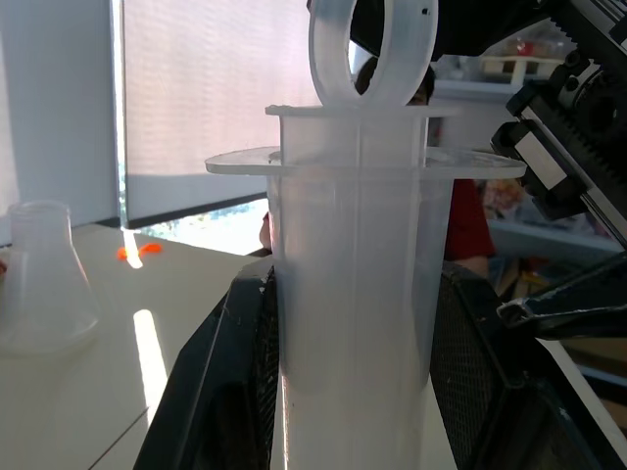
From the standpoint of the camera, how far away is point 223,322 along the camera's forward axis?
0.068m

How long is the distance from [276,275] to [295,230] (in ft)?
0.045

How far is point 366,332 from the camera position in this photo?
8.1 cm

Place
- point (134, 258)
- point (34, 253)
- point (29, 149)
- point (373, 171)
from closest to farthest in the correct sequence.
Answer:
point (373, 171), point (34, 253), point (134, 258), point (29, 149)

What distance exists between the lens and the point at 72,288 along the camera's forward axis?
1.274 ft

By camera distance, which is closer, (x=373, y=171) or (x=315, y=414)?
(x=373, y=171)

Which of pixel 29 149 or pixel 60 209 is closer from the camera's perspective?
pixel 60 209

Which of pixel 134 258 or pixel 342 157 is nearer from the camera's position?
pixel 342 157

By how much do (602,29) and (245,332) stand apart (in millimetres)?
114

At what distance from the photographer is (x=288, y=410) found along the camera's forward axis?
0.094 metres

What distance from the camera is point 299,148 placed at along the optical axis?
7.3 cm

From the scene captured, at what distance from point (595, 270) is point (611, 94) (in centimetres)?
6.2

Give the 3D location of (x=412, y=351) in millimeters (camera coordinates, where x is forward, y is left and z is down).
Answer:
(83, -22, 25)

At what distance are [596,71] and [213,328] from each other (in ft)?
0.383

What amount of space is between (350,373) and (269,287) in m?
0.026

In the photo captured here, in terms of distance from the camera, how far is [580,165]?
0.343ft

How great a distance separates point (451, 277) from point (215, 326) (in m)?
0.047

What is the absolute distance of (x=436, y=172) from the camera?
2.72 inches

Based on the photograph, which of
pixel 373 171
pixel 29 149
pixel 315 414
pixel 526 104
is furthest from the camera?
pixel 29 149

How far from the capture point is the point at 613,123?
98 mm

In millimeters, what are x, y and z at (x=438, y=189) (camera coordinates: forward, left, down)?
(72, -24, -9)

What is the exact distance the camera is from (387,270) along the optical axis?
76 millimetres

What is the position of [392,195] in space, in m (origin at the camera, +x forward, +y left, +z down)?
(0.071, -0.015, -0.008)
